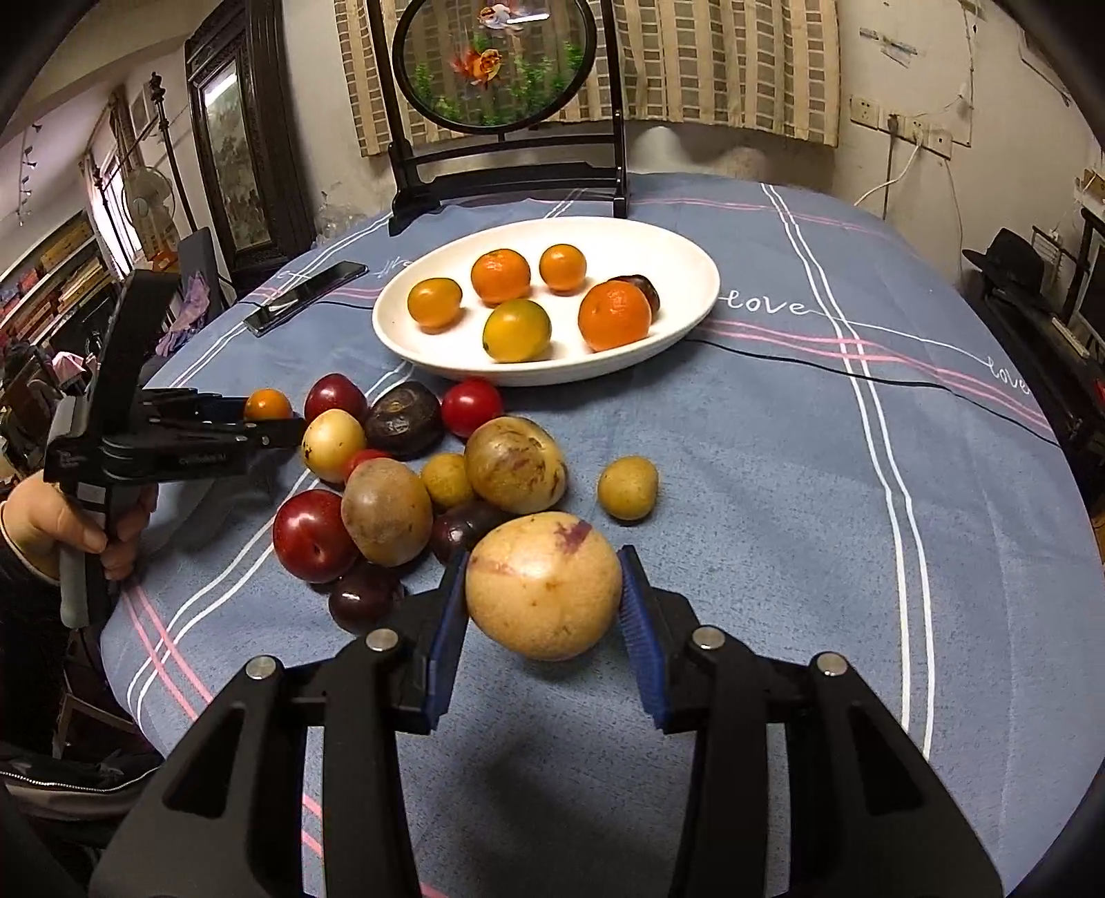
the white plate at column 684, row 275 is the destination; in depth from the camera, the small yellow fruit at column 630, row 481 goes farther
In image terms, the vertical direction the small yellow fruit at column 630, row 481 must move to reach the tangerine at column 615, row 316 is up.
The vertical direction in the picture that takes the small yellow fruit at column 630, row 481 to the white plate at column 684, row 275 is up.
